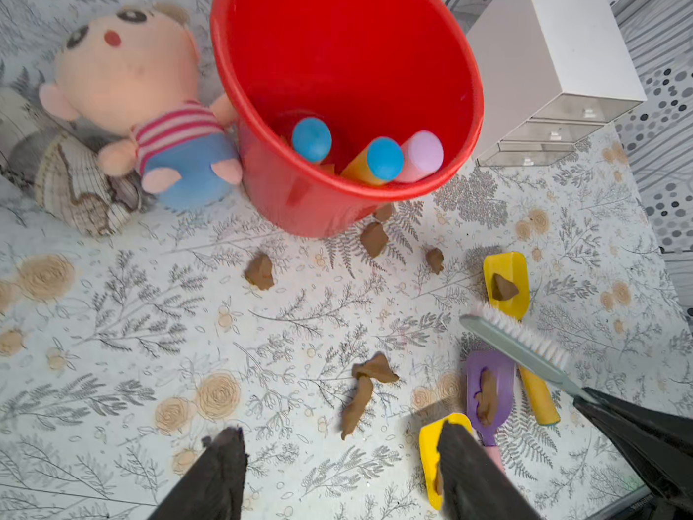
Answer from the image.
Input: If the peach-faced plush doll seen at (165, 126) stays put and the purple trowel seen at (504, 377) is nudged so they touch, which way is the purple trowel seen at (504, 377) nudged, right or left, as the camera sees it?
Output: left
Input: If this photo were turned upside down, would the peach-faced plush doll seen at (165, 126) show up to the left or right of the purple trowel seen at (504, 377)?
Output: right
